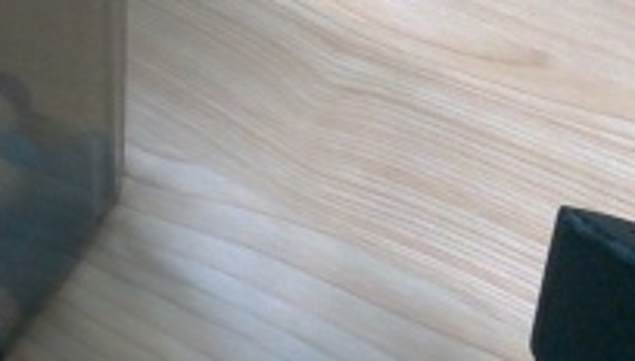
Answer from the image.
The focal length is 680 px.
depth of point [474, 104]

around 20.5 centimeters

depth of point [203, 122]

around 18.7 centimeters

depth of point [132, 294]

around 15.0 centimeters

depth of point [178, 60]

around 20.3 centimeters

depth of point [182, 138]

around 18.3 centimeters

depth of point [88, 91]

around 13.2 centimeters

